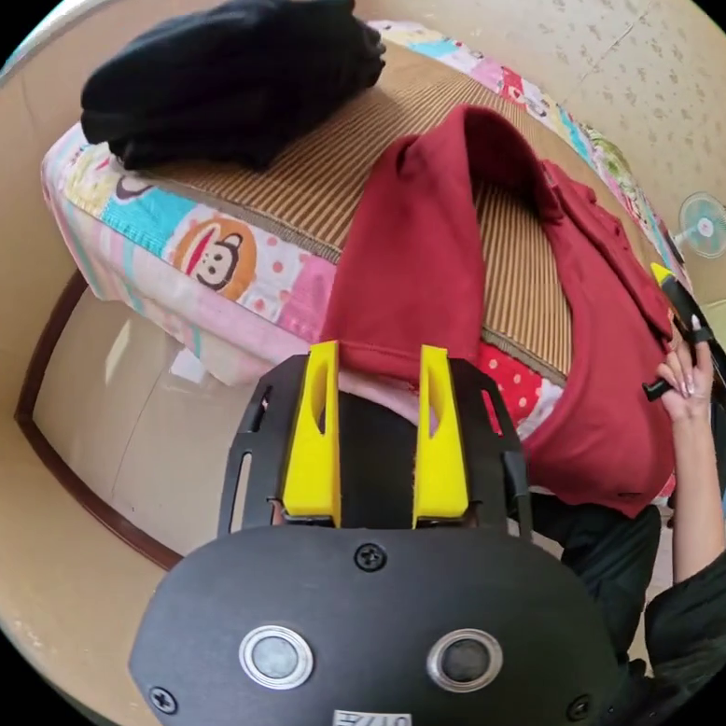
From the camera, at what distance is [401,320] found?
7.78 inches

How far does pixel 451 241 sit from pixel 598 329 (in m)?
0.23

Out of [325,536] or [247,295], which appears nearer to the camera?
[325,536]

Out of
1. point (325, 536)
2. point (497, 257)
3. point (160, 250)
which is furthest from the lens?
point (497, 257)

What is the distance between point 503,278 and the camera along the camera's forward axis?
9.37 inches

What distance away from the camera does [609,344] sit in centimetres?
25.2

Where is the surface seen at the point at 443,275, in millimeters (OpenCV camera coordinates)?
(66, -72, 203)

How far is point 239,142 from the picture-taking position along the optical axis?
0.18 m

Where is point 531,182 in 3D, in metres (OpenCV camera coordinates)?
(0.226, -0.245, 0.258)

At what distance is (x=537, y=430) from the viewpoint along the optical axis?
0.741ft

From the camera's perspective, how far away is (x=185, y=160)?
184 mm

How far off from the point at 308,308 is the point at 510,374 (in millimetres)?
186

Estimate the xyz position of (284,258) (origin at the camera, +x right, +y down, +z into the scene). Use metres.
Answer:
(-0.064, -0.082, 0.194)

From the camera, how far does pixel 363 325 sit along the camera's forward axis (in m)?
0.19

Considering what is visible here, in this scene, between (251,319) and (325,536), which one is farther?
(251,319)

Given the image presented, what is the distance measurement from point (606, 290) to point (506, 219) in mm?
201

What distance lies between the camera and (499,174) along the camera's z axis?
270 mm

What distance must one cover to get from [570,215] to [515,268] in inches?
8.35

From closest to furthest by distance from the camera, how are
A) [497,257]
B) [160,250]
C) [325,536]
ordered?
1. [325,536]
2. [160,250]
3. [497,257]

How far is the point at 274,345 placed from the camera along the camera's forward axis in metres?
0.20

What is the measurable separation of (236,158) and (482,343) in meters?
0.29

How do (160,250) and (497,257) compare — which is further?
(497,257)

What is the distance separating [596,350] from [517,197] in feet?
0.80
